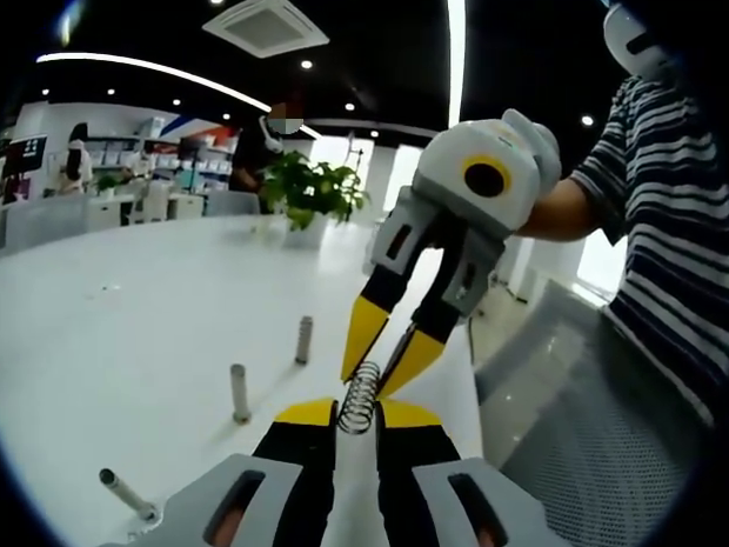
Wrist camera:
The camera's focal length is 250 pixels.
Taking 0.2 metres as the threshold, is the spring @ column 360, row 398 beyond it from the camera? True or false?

False

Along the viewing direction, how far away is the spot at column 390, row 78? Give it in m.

2.698 metres

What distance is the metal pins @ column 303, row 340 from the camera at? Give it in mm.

252 millimetres

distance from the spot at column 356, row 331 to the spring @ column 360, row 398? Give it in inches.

1.4 inches

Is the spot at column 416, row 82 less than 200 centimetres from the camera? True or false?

False

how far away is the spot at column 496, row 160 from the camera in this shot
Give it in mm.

106 millimetres

